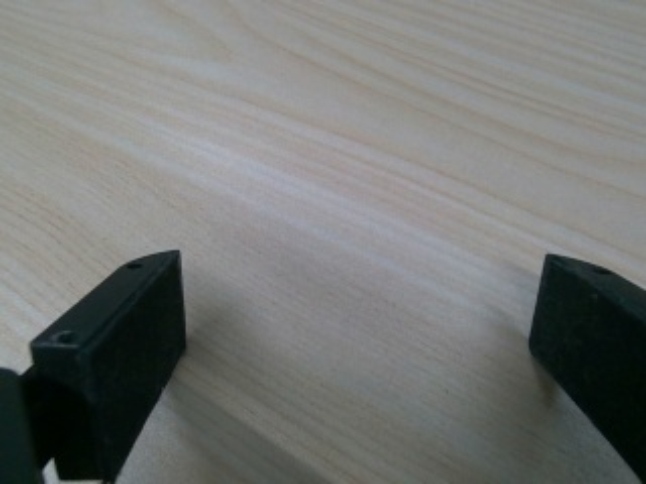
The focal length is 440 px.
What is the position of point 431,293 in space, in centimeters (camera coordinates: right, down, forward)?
(2.7, 1.3, 11.2)

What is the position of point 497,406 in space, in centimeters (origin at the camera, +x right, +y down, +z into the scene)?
(3.9, 3.7, 9.9)

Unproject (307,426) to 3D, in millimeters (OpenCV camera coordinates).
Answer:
(-3, 41, 96)

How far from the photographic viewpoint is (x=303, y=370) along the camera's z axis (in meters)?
0.102

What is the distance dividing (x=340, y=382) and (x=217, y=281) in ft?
0.131

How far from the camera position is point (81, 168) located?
0.420 ft

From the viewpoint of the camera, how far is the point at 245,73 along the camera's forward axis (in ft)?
0.482

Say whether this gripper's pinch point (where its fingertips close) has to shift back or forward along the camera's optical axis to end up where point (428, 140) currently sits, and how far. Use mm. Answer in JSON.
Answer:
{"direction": "forward", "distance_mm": 22}

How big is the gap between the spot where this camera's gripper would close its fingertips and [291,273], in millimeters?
15

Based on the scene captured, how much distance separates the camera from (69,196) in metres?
0.123

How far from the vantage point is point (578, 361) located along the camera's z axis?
7.6 cm

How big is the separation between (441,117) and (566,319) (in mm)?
80

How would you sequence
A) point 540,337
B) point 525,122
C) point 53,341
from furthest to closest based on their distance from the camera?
point 525,122 → point 540,337 → point 53,341

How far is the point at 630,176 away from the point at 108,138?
157mm

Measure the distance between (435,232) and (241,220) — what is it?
0.053 m

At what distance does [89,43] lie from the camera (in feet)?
0.504

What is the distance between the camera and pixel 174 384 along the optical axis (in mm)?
100

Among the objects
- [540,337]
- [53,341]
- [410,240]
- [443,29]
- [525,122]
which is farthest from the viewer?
[443,29]

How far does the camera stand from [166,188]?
0.125 metres

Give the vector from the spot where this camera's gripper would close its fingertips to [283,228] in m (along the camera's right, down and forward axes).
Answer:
(-0.017, -0.010, 0.007)

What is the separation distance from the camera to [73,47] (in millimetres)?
153

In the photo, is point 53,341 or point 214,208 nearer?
point 53,341

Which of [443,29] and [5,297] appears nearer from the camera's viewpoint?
[5,297]

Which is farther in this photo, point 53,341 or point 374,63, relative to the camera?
point 374,63

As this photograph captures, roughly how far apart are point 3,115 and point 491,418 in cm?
16.6

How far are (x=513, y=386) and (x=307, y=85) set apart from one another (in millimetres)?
107

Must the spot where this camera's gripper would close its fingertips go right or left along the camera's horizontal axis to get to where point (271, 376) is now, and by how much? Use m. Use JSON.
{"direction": "left", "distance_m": 0.018}
